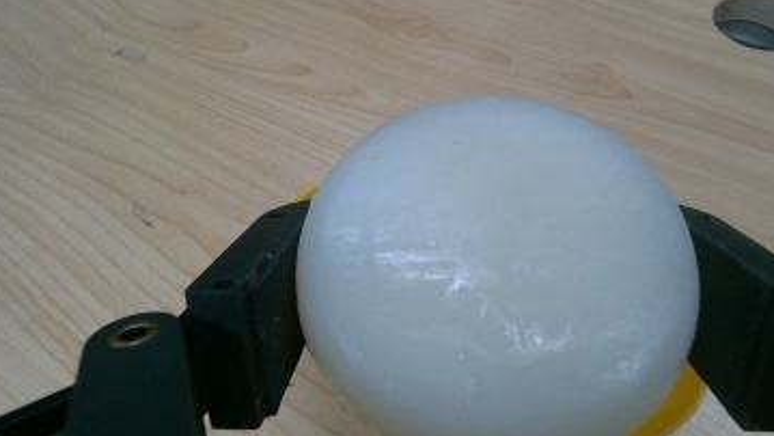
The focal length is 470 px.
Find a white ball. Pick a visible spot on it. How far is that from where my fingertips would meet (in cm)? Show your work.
Where the fingertips would meet: at (480, 240), depth ~ 11.2 cm
White ball: at (499, 273), depth ~ 6.8 cm
Ahead = object depth - fingertip depth = 6.8 - 11.2 = -4.4 cm
Right of the fingertips ~ -0.1 cm
Down from the fingertips ~ 0.2 cm
Straight-line distance = sqrt(ahead**2 + right**2 + down**2) = sqrt((-4.4)**2 + (-0.1)**2 + 0.2**2) = 4.4 cm
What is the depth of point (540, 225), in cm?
7.1
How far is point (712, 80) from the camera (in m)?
0.242
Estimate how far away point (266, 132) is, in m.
0.242
